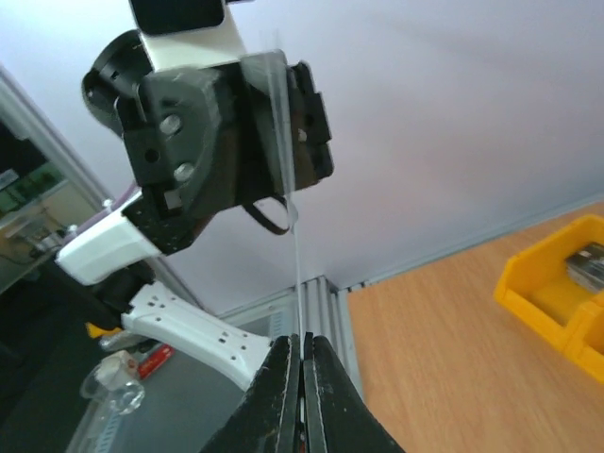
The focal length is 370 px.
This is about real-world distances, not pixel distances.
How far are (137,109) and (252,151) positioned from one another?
60 mm

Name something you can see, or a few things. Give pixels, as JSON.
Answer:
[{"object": "card", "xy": [293, 236]}]

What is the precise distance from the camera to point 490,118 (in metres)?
0.63

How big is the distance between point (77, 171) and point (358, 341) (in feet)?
1.89

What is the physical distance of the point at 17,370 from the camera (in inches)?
111.69

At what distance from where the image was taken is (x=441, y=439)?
0.46 meters

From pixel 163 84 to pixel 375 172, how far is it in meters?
0.57

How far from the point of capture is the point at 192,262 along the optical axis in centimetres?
79.0

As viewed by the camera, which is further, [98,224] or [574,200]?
[574,200]

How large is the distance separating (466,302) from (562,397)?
0.615ft

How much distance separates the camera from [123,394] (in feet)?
2.53

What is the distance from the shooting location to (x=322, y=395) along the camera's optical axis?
6.3 centimetres

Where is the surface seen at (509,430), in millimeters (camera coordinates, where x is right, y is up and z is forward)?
(249, -246, 436)

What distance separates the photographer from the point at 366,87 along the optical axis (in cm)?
59.9

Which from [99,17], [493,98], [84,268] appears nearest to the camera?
[84,268]

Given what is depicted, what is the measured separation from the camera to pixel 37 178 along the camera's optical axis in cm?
78.7

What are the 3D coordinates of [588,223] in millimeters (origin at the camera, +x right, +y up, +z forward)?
(416, 1, 528)

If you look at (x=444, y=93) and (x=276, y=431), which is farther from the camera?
(x=444, y=93)
